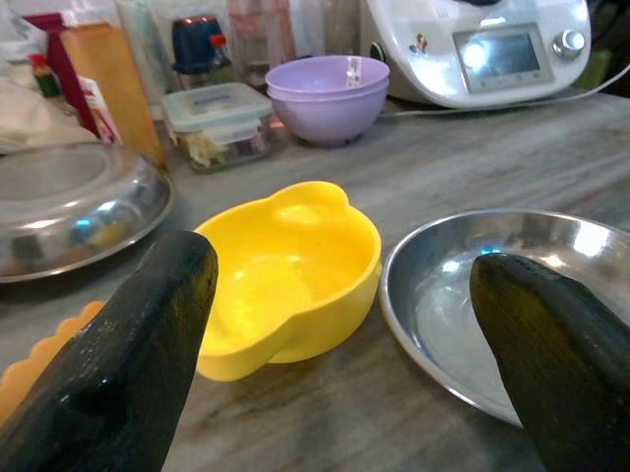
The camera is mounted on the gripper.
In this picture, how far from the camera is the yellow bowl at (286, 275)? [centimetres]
Approximately 26.2 centimetres.
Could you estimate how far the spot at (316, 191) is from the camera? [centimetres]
I'd say 26.3 centimetres.
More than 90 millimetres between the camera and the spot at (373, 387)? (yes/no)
Yes
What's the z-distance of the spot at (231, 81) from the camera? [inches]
The depth is 22.4 inches.
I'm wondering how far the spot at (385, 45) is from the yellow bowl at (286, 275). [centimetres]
That's roughly 38.1 centimetres.
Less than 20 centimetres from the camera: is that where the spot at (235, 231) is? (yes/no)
No
